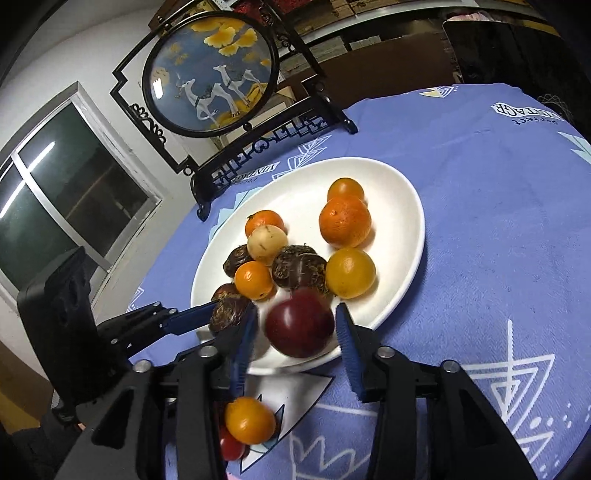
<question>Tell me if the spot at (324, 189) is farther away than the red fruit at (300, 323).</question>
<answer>Yep</answer>
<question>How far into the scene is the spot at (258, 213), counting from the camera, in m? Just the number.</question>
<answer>0.254</answer>
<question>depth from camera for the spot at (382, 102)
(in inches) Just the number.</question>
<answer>17.2</answer>
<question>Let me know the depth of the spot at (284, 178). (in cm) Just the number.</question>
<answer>30.5</answer>
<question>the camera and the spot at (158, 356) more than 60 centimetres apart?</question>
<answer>Nope</answer>
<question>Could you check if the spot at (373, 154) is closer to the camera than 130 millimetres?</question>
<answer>Nope</answer>
